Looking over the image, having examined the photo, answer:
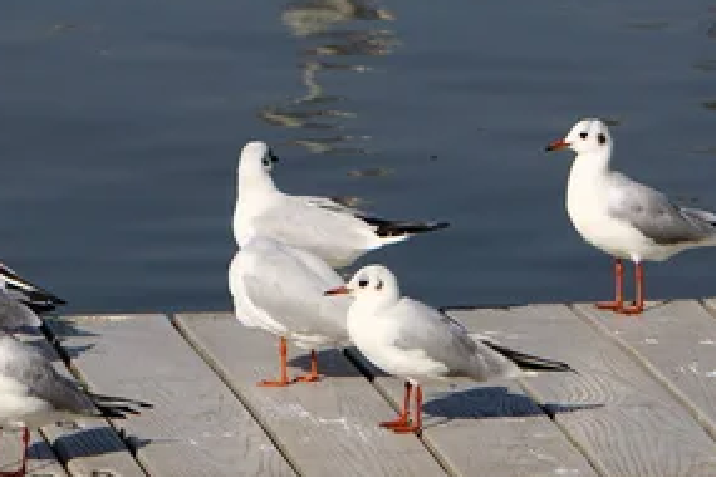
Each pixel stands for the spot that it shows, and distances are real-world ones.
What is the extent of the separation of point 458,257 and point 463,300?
0.57 metres

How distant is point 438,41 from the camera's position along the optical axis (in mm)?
18430

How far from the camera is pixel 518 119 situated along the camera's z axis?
1705cm

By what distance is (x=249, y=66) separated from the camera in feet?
58.7

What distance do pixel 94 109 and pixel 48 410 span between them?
7508 millimetres

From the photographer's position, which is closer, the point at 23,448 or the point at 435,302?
the point at 23,448

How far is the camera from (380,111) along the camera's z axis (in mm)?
17238

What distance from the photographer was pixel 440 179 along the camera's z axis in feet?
53.1

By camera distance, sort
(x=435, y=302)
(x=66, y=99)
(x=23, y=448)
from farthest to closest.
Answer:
1. (x=66, y=99)
2. (x=435, y=302)
3. (x=23, y=448)

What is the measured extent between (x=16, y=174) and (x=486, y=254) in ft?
8.37

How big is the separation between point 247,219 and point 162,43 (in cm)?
602

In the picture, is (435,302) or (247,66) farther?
(247,66)

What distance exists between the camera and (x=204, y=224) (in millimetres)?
15699

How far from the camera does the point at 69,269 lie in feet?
49.5

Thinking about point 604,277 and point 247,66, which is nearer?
point 604,277

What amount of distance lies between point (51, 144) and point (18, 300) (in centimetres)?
564

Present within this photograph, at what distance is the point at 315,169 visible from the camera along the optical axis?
16.4 m

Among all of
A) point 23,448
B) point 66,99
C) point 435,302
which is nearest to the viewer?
point 23,448

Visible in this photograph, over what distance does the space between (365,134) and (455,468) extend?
275 inches

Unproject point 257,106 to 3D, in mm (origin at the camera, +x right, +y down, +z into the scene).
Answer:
(-523, -686, 17237)

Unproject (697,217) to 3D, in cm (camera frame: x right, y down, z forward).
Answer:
(127, -8, 1241)

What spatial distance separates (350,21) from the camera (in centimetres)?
1883

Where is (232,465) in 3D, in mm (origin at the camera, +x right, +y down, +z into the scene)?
(-378, 685, 10007)
